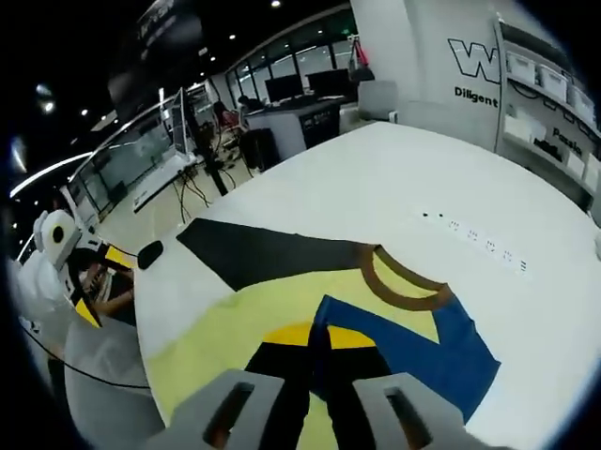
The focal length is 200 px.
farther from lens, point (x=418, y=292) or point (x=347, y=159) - Point (x=347, y=159).
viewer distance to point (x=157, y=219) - 216 cm.
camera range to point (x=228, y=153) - 310 cm.
